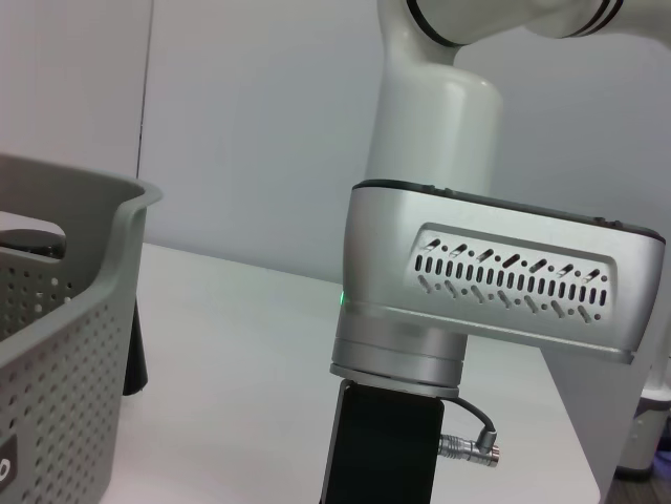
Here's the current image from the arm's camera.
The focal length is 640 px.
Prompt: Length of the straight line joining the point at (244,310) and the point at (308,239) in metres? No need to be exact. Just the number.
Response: 0.21

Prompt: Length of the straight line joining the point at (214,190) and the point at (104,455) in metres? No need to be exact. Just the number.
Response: 0.57

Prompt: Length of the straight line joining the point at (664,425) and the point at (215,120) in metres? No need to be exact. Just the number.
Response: 1.58

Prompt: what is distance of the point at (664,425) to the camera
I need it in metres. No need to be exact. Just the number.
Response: 1.81

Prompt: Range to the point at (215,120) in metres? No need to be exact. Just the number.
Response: 0.87

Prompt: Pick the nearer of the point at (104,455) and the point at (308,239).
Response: point at (104,455)

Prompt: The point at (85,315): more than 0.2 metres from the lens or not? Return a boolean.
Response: True

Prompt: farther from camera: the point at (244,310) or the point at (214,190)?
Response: point at (214,190)

